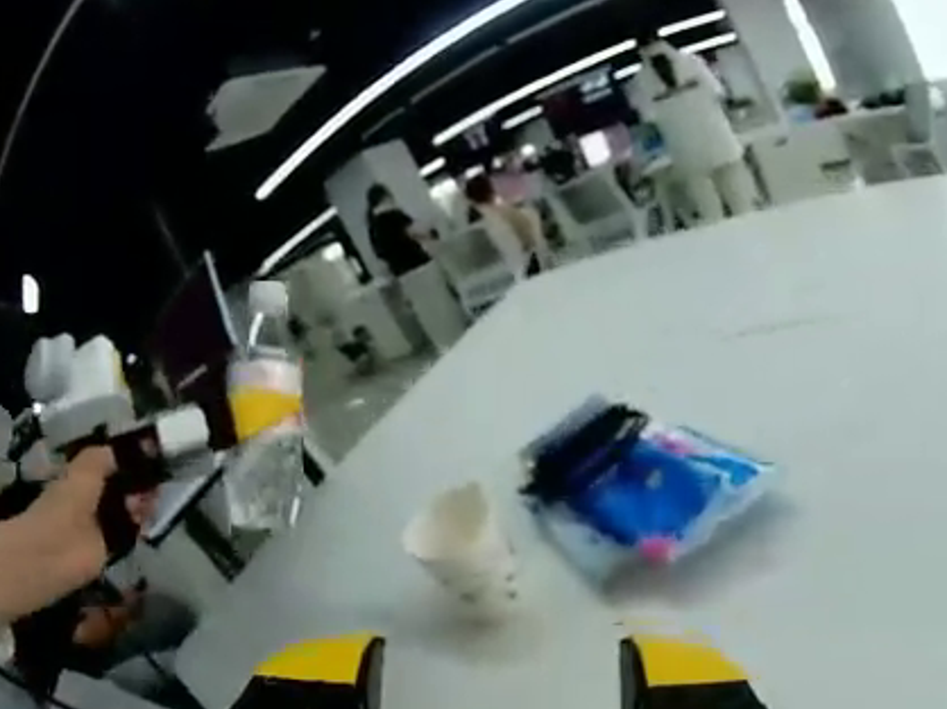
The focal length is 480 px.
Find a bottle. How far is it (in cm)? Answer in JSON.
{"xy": [263, 379], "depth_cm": 28.8}
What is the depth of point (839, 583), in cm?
21.1
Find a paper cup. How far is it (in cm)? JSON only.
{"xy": [474, 558], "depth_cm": 29.0}
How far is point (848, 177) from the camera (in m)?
2.402
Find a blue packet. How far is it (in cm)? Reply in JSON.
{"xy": [626, 490], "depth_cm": 34.4}
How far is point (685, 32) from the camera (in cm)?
393.1
